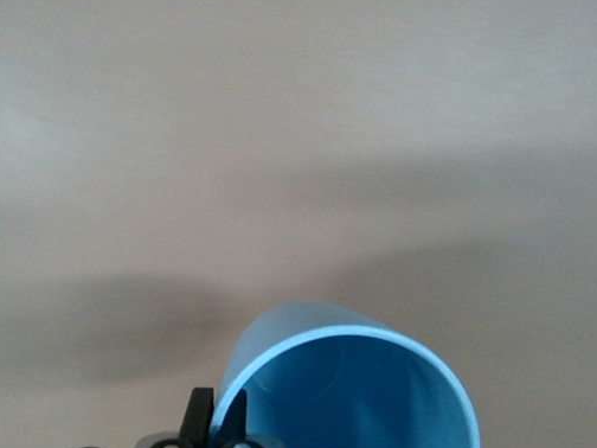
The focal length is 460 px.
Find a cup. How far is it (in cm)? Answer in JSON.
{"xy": [361, 415], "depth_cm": 20.3}
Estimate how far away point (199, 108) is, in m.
0.290
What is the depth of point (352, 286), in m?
0.325
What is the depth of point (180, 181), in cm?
30.0
